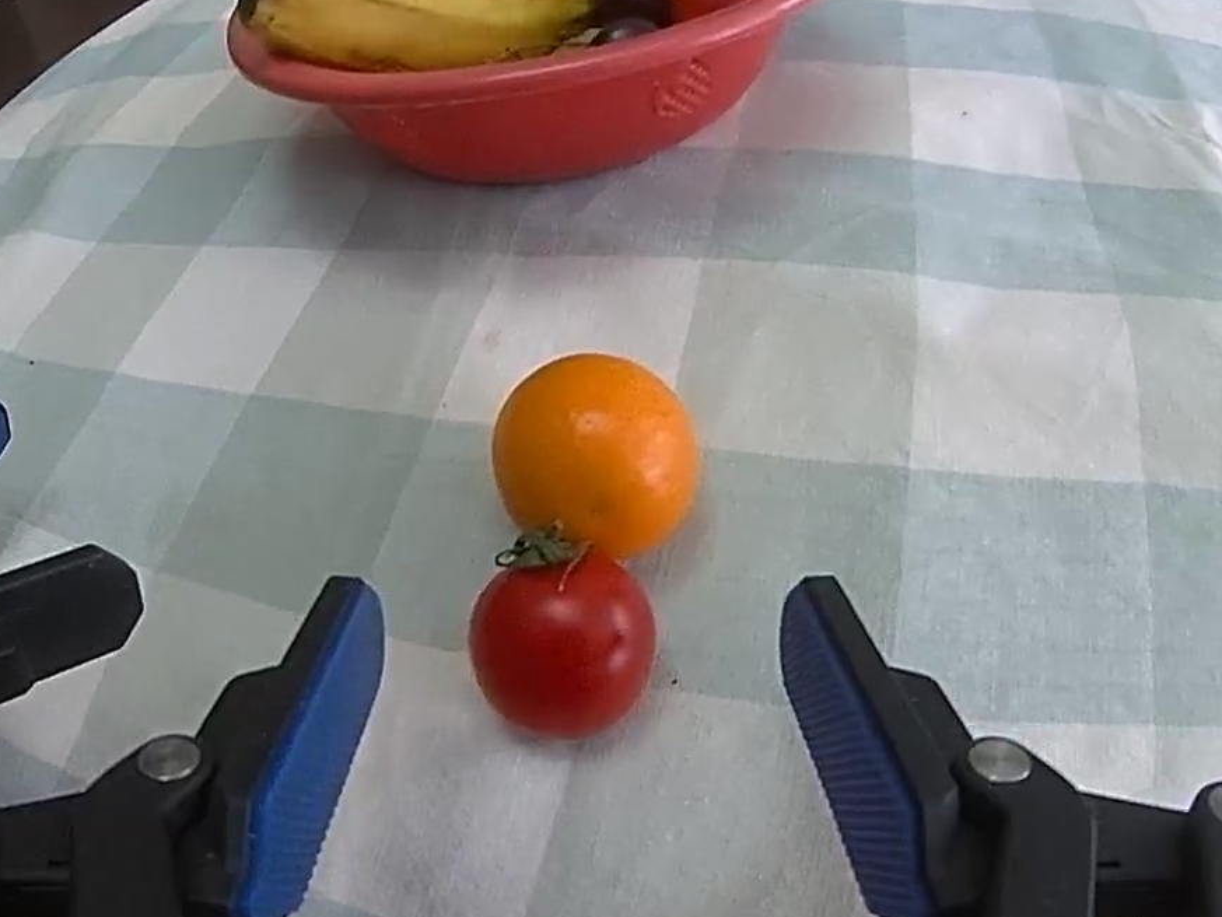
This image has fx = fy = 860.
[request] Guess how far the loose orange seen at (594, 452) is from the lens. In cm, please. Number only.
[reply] 14.7
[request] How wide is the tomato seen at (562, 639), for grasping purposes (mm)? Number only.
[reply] 31
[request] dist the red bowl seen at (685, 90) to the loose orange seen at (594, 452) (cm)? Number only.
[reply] 11.0
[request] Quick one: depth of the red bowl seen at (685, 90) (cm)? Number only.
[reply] 21.1
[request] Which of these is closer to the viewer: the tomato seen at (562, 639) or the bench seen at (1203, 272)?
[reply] tomato
